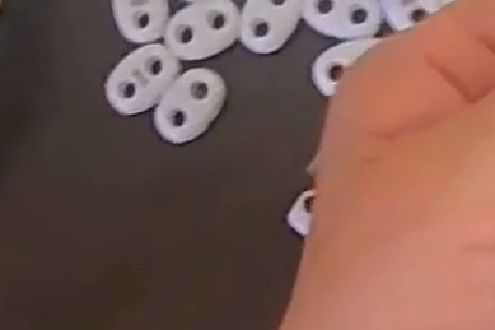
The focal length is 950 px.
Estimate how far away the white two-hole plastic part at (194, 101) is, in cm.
27.2
